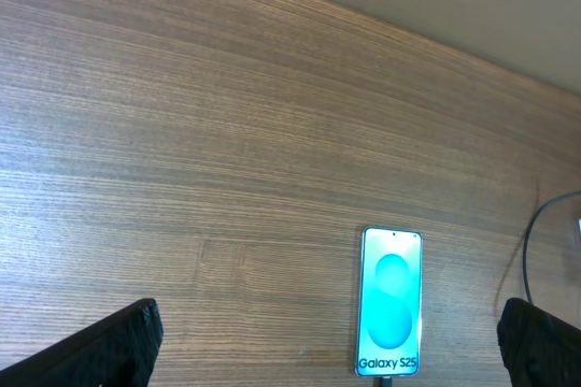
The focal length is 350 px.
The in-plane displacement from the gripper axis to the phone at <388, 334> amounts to 2.2 inches to the right and 8.3 inches down.
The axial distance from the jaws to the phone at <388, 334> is 7.2 inches.
